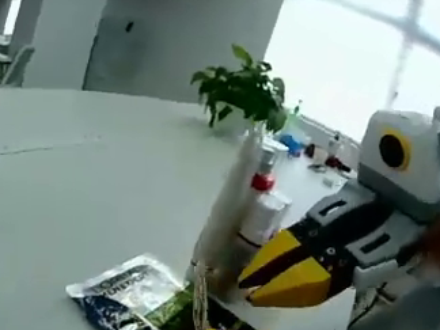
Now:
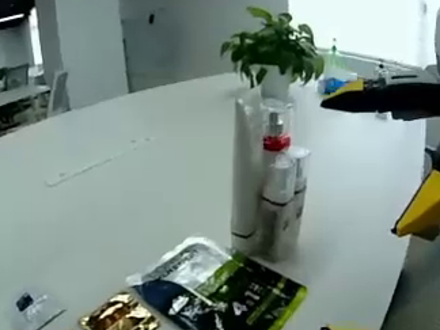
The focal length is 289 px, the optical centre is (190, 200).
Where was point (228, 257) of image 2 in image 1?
[181, 287]
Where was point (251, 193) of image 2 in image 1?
[228, 227]
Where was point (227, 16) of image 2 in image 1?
[202, 49]
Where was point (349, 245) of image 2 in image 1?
hidden
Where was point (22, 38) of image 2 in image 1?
[2, 3]
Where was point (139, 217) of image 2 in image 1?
[84, 220]
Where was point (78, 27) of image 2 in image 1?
[60, 10]
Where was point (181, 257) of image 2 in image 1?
[129, 276]
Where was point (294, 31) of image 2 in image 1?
[268, 82]
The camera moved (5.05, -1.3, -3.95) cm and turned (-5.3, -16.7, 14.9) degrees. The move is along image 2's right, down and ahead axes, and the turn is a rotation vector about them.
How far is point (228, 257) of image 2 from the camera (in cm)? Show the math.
In image 1: (181, 287)
Lens distortion: small
With the camera's turn undone = (181, 287) rotated by (5.3, 16.7, -14.9) degrees = (285, 250)
Shift in x = 285 - 228 = 57 px
Pixels from centre = 285 - 190 = 95 px
Depth = (focal length * move right - pixels from centre * move ahead) / shift = (289 * 5.05 - 95 * (-3.95)) / 57 = (1459.45 - (-375.25)) / 57 = 1834.7 / 57 = 32.2 cm
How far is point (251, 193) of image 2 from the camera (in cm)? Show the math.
In image 1: (228, 227)
Lens distortion: small
With the camera's turn undone = (228, 227) rotated by (5.3, 16.7, -14.9) degrees = (321, 178)
Shift in x = 321 - 251 = 70 px
Pixels from centre = 321 - 190 = 131 px
Depth = (focal length * move right - pixels from centre * move ahead) / shift = (289 * 5.05 - 131 * (-3.95)) / 70 = (1459.45 - (-517.45)) / 70 = 1976.9 / 70 = 28.2 cm
